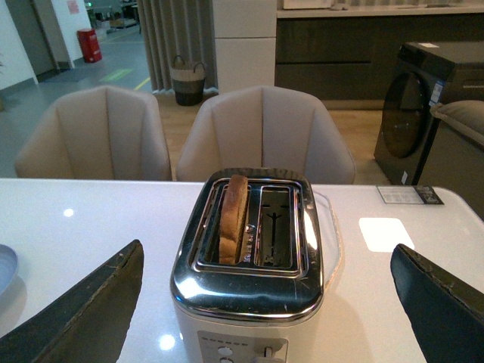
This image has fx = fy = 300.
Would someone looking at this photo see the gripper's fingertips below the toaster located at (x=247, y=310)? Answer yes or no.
no
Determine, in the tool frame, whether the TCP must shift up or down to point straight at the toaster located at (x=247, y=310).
down
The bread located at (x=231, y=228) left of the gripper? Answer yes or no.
yes
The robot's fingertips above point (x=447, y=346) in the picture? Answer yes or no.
yes
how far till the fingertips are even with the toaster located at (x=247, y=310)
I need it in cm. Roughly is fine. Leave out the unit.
9
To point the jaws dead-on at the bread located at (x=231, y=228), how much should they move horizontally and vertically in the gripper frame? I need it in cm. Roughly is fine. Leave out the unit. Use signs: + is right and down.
-2, 12
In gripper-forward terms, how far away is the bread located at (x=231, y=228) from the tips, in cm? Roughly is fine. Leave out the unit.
17
